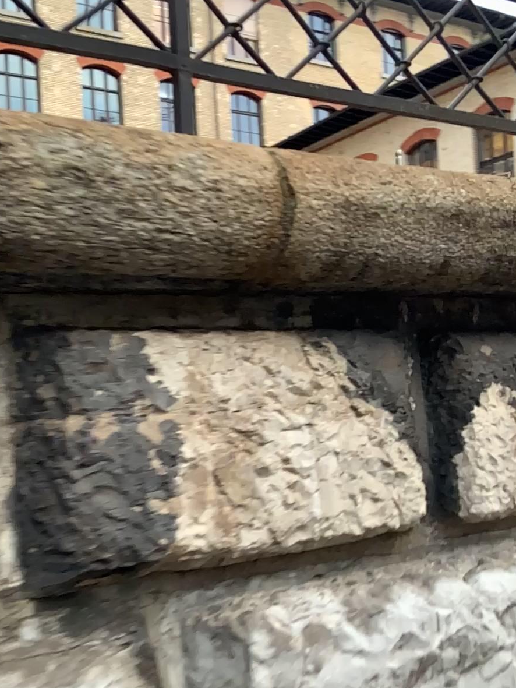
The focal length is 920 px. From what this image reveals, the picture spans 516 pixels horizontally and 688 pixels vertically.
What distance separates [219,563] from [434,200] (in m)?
0.62

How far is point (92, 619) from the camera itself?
48.2 inches

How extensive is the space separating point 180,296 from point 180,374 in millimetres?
142

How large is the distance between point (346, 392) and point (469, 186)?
14.6 inches

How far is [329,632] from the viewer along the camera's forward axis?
1.33 m

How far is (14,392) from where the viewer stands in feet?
3.90

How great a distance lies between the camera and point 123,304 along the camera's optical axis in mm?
1317

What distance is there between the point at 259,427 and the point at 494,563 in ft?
1.85

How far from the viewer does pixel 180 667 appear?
1285mm

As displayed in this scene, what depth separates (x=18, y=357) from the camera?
3.92ft

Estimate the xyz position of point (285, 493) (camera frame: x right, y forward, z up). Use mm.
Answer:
(40, 1334, -215)

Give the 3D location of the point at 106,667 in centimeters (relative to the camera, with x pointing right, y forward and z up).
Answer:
(-19, 117, -41)

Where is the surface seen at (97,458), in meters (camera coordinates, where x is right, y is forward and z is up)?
(-0.21, 1.19, -0.15)

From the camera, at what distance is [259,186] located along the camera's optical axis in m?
1.23

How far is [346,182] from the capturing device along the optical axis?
1.30 m

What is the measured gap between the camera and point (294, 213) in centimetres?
126
